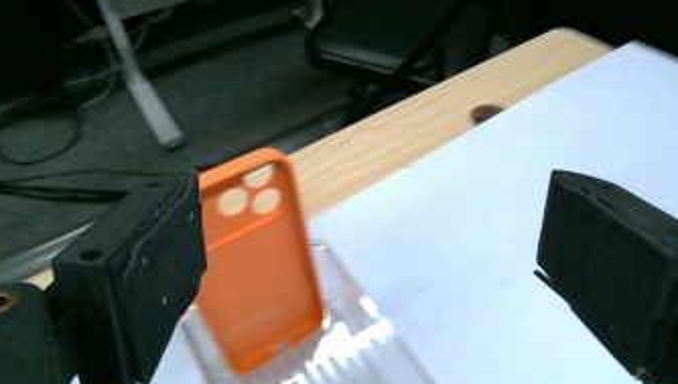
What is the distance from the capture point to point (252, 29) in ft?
6.029

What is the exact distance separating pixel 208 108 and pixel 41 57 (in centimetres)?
51.0

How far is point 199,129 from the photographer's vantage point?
4.671 ft

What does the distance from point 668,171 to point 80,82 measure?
174.5cm

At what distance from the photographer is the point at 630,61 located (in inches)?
21.26

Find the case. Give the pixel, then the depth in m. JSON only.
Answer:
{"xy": [260, 257], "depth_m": 0.260}

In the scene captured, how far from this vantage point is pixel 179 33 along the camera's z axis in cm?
181.3

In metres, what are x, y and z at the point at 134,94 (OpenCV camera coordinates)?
(-0.690, -0.330, 1.496)

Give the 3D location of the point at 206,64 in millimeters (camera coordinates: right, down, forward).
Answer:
(-500, -482, 1666)

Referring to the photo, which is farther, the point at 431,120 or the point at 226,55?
the point at 226,55

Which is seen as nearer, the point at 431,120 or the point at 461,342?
the point at 461,342

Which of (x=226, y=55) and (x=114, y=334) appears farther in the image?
(x=226, y=55)

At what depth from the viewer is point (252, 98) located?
152.9 centimetres

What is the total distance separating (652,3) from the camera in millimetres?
836

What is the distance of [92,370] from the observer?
71 millimetres

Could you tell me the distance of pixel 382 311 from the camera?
32.8cm

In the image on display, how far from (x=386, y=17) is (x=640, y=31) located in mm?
529

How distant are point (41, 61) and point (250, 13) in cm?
86.4
